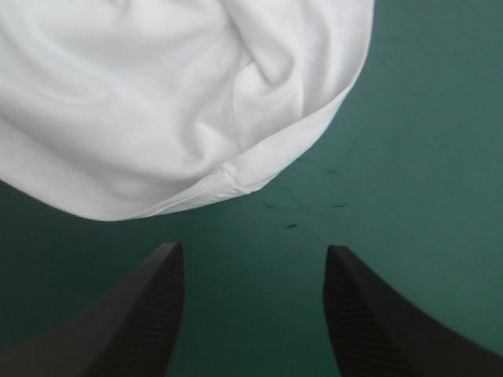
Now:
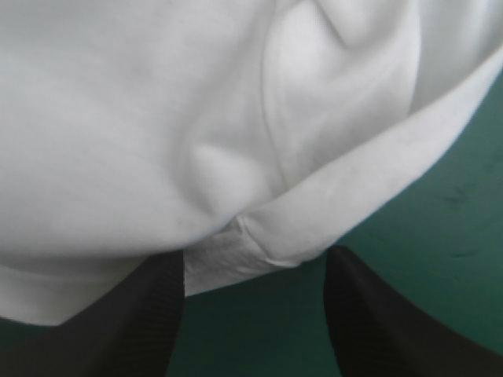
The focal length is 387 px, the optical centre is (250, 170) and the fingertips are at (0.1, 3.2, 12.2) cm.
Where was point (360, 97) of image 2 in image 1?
[277, 106]
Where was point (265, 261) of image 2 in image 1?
[235, 188]
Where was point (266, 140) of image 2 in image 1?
[233, 123]
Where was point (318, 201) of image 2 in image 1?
[264, 154]
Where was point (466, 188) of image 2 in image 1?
[336, 166]
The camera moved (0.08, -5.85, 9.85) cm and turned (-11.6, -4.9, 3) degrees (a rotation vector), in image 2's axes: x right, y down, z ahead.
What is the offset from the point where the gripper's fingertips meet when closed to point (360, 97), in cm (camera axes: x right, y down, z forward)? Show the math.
Same point in image 1: (277, 106)
Lens distortion: small
Without the rotation = (277, 106) rotated by (11.6, 4.9, -3) degrees = (307, 18)
Shift in y = 18 - 97 = -79 px
Pixels from centre = 18 - 170 = -152 px
Depth = (focal length * move down - pixels from centre * move ahead) / shift = (387 * (-5.85) - (-152) * 9.85) / (-79) = (-2263.95 - (-1497.2)) / (-79) = -766.75 / (-79) = 9.7 cm
Right of the camera = (x - centre x) * depth / focal length = (360 - 250) * 9.7 / 387 = 2.8 cm
Down from the camera = (y - centre y) * depth / focal length = (97 - 170) * 9.7 / 387 = -1.8 cm
Offset = (right, down, depth) - fingertips = (2.8, -1.8, 9.7) - (0.1, 3.2, 12.2) = (2.7, -5.0, -2.5) cm
Between the fingers? no
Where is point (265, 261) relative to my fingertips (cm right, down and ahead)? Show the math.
Same point in image 1: (235, 188)
Lens distortion: small
Without the rotation = (235, 188) rotated by (11.6, 4.9, -3) degrees = (267, 109)
Shift in y = 109 - 261 = -152 px
Pixels from centre = 109 - 170 = -61 px
Depth = (focal length * move down - pixels from centre * move ahead) / shift = (387 * (-5.85) - (-61) * 9.85) / (-152) = (-2263.95 - (-600.85)) / (-152) = -1663.1 / (-152) = 10.9 cm
Right of the camera = (x - centre x) * depth / focal length = (265 - 250) * 10.9 / 387 = 0.4 cm
Down from the camera = (y - centre y) * depth / focal length = (261 - 170) * 10.9 / 387 = 2.6 cm
Offset = (right, down, depth) - fingertips = (0.4, 2.6, 10.9) - (0.1, 3.2, 12.2) = (0.3, -0.6, -1.3) cm
Between the fingers? maybe
